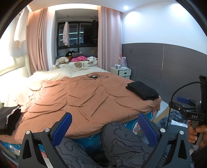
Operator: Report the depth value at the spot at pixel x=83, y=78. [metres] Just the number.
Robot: 1.054
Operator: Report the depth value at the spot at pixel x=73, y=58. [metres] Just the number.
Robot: 1.912
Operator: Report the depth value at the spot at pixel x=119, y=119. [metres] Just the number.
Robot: 0.433
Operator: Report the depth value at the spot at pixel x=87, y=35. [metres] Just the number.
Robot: 2.194
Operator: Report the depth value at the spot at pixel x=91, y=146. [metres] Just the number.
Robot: 0.419
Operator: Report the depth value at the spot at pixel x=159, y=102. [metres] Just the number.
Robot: 0.610
